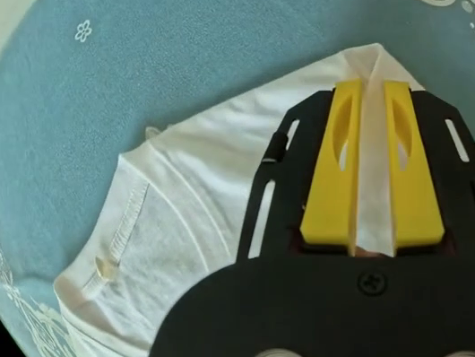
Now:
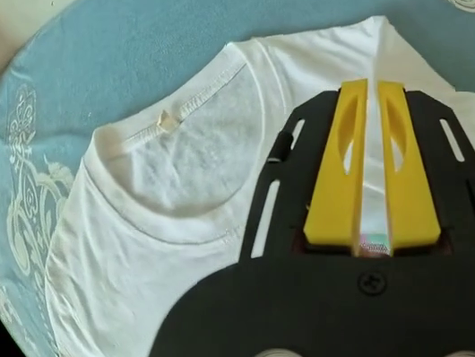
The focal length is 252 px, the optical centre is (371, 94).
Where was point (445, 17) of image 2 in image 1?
[411, 22]
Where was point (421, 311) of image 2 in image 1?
on the gripper
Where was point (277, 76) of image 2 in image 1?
[198, 188]
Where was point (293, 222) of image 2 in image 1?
on the gripper
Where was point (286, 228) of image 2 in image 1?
on the gripper
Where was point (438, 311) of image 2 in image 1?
on the gripper
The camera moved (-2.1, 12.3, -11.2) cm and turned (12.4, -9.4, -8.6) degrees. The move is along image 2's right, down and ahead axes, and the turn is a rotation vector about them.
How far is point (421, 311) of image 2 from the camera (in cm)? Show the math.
Match in image 1: it moves with the camera, so can't triangulate
Depth by eye ~ 4.1 cm
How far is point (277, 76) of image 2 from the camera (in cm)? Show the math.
Match in image 1: (198, 188)
Lens distortion: too large to triangulate
Depth by eye ~ 29.8 cm
